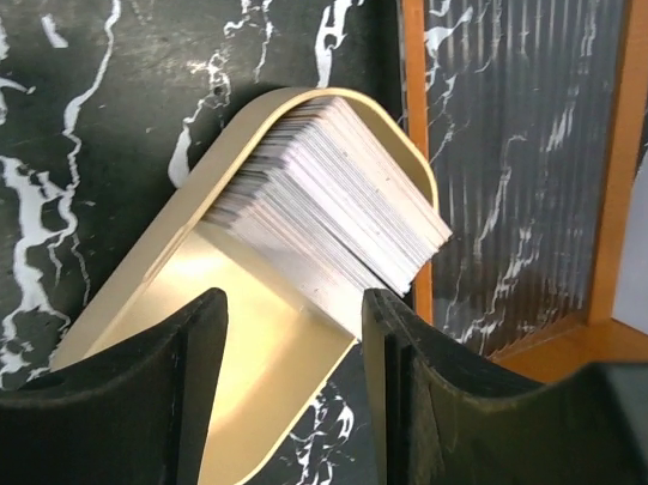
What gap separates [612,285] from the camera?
360 mm

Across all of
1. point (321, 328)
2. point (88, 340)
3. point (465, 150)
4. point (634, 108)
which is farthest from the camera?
point (634, 108)

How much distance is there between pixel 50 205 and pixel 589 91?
317mm

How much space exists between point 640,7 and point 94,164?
12.51 inches

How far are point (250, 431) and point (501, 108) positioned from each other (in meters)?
0.22

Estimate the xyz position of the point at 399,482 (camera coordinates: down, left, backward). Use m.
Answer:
(0.049, -0.015, -0.095)

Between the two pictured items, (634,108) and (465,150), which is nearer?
(465,150)

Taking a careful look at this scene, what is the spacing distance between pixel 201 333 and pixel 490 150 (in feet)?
0.74

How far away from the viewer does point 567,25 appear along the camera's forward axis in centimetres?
27.8

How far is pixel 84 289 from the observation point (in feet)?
0.65

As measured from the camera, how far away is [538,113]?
0.953 feet

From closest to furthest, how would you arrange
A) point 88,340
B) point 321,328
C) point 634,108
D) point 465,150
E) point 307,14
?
point 88,340
point 307,14
point 321,328
point 465,150
point 634,108

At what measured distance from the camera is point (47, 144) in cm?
17.4

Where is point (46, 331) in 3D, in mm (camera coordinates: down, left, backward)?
(37, 117, -196)

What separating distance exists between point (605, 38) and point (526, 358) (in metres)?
0.22

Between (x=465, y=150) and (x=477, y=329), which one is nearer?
(x=465, y=150)

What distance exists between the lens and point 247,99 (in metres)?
0.20

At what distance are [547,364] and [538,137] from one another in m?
0.16

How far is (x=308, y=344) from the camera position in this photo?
0.24m

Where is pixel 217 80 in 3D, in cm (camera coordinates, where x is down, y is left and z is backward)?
(-6.8, 4.5, -19.6)

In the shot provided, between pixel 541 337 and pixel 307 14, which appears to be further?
pixel 541 337

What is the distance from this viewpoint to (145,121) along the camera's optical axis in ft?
0.62

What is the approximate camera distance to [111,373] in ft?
0.26
